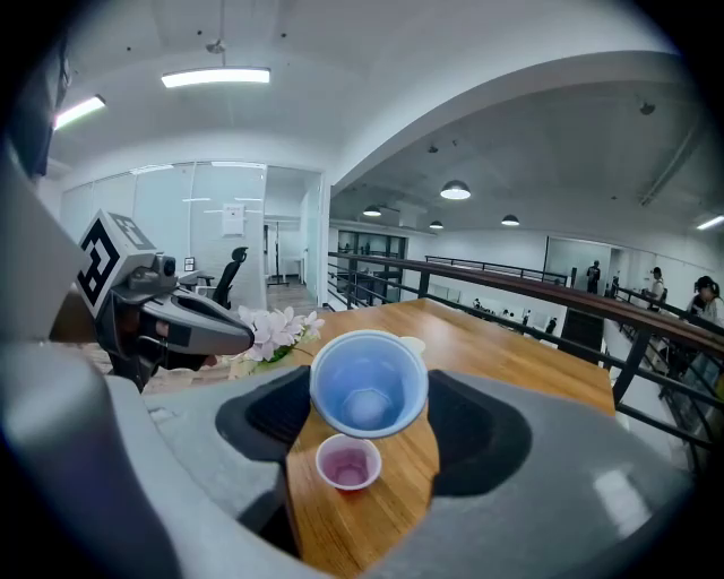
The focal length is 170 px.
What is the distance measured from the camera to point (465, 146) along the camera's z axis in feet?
7.899

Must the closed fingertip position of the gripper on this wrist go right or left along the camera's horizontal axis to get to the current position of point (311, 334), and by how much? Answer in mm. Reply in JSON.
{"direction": "left", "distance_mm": 110}

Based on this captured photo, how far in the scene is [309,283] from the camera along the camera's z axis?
370.3cm

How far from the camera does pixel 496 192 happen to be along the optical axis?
3.869 metres

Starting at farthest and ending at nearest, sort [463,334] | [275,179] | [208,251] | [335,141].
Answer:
[275,179], [335,141], [208,251], [463,334]

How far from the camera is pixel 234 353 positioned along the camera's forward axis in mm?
131

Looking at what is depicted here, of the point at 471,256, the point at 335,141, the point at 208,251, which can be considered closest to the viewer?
the point at 208,251

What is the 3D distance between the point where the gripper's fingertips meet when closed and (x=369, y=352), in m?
0.014

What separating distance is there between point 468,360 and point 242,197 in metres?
3.182

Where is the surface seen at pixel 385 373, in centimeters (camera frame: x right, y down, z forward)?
(1.4, 5.9, 10.7)

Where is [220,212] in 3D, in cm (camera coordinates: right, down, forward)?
(-216.8, -111.7, 202.3)

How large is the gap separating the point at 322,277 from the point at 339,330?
2.573m

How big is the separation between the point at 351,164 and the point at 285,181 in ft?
6.034

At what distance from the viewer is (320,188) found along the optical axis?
2682 millimetres

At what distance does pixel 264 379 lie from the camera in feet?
0.220

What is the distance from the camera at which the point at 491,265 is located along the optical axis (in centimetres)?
483.3

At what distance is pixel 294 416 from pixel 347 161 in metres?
2.896

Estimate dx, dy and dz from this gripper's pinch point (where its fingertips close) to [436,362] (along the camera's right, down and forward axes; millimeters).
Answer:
(216, 169, 346)

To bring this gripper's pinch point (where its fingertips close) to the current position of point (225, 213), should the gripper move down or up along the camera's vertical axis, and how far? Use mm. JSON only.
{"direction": "up", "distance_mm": 1155}

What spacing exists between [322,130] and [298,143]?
50.6cm

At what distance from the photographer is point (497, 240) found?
4.655m

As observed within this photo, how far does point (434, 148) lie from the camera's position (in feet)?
7.906

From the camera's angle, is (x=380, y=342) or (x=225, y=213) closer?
(x=380, y=342)

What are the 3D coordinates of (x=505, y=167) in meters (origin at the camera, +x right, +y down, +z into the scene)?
(3.045, -2.553, 2.637)

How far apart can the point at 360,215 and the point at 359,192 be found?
0.705 metres

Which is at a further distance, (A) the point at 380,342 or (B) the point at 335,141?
(B) the point at 335,141

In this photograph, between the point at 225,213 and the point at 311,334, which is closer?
the point at 311,334
